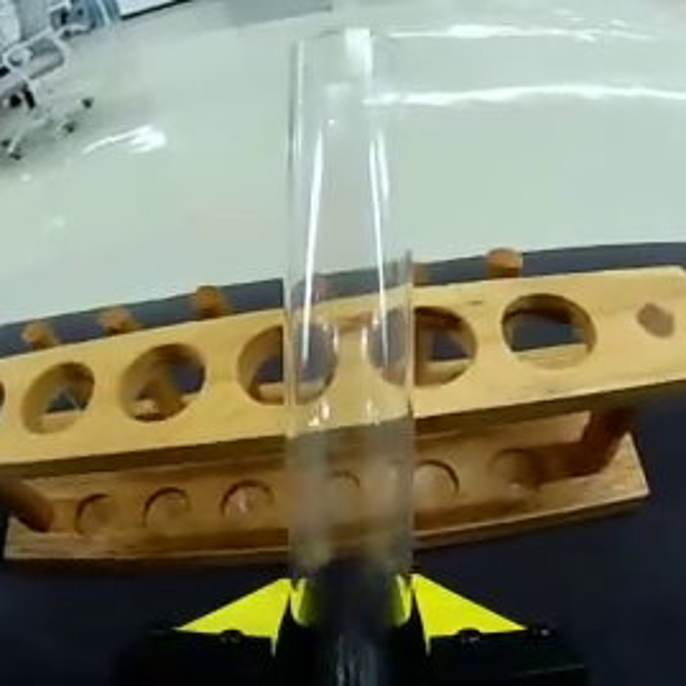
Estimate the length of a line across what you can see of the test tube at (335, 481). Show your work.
Physical size ≈ 2.2 cm
Opposite edges: (289, 481), (411, 481)
Apparent size = 411 - 289 = 122 px
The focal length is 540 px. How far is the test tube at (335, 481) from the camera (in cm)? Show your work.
Depth = focal length × physical size / apparent size = 540 × 2.2 / 122 = 9.7 cm
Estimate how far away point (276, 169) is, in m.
1.769
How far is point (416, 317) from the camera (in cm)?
12.4
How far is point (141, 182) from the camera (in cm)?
183.4
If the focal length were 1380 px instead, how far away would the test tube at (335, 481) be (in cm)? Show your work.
Depth = focal length × physical size / apparent size = 1380 × 2.2 / 122 = 24.9 cm
